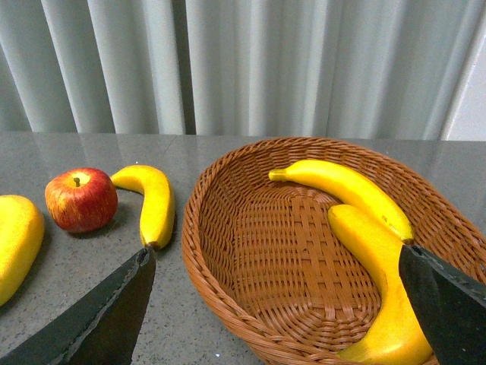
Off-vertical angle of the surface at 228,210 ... 39 deg
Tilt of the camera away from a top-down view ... 60 deg
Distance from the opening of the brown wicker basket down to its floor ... 0.06 m
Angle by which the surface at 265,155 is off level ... 75 deg
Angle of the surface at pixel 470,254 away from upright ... 29 deg
